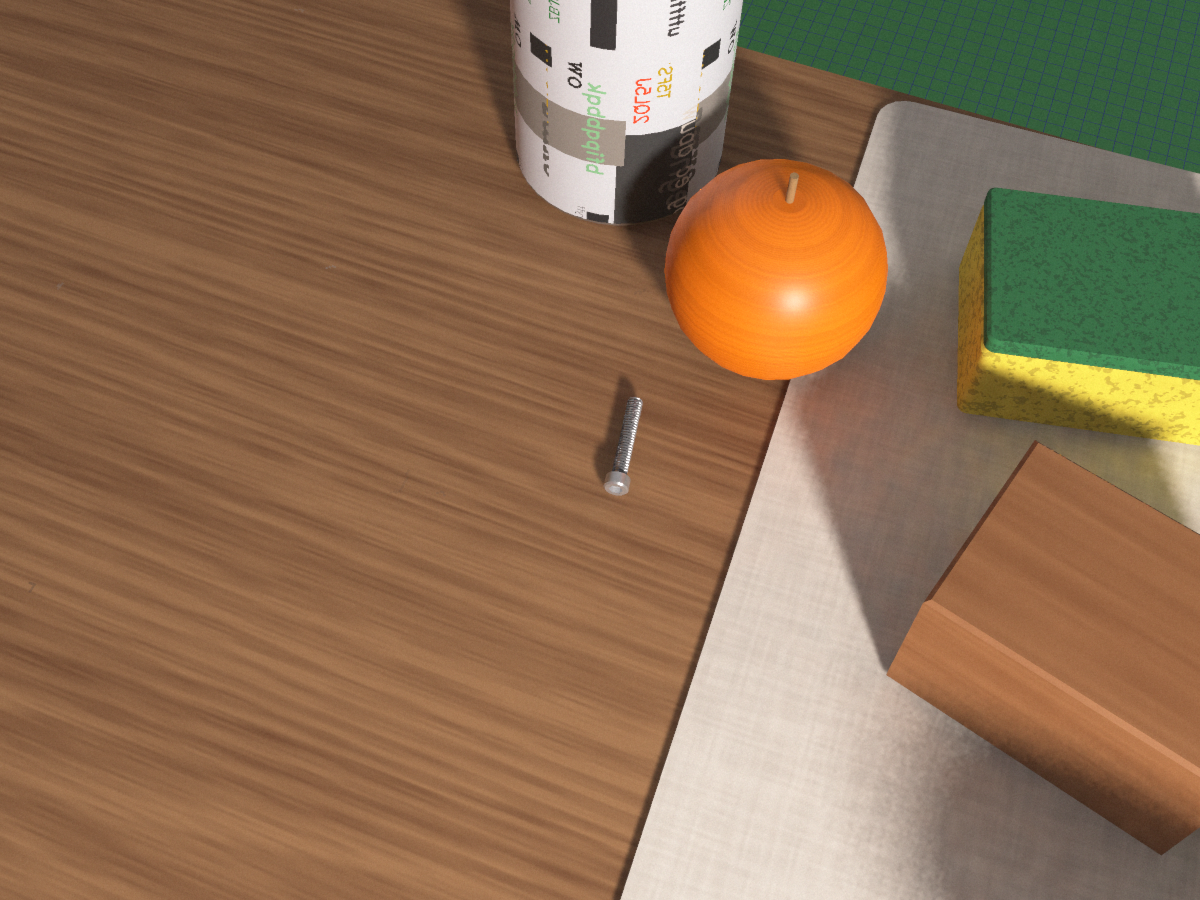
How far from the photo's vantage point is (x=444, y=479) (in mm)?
418

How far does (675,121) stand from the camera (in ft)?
1.418

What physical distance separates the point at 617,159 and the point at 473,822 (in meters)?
0.214

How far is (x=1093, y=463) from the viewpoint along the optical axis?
0.424 metres

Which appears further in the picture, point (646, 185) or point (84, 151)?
point (84, 151)

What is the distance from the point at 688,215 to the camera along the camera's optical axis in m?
0.409

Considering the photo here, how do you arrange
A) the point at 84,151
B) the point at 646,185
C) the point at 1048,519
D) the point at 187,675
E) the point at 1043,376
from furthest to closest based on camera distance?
1. the point at 84,151
2. the point at 646,185
3. the point at 1043,376
4. the point at 187,675
5. the point at 1048,519

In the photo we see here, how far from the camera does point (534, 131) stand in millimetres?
450

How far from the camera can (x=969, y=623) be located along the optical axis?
0.339 metres

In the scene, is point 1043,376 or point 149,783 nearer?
point 149,783

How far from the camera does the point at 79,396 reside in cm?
43.1

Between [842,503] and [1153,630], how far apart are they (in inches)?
4.05

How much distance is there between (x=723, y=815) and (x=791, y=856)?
0.067ft

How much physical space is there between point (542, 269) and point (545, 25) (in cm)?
8.6

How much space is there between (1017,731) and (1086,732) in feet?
0.079

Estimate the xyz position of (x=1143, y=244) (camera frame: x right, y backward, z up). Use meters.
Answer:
(0.168, -0.420, 0.064)

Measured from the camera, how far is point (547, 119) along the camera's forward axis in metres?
0.439

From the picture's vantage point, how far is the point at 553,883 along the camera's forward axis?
1.160 ft

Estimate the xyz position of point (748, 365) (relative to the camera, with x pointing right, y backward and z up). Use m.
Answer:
(0.045, -0.409, 0.026)

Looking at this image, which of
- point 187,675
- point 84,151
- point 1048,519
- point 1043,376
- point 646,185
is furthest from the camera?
point 84,151

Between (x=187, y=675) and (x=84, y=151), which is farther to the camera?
(x=84, y=151)

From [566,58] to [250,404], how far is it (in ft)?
0.481

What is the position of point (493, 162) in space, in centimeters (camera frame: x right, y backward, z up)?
(-3.8, -48.9, 10.4)
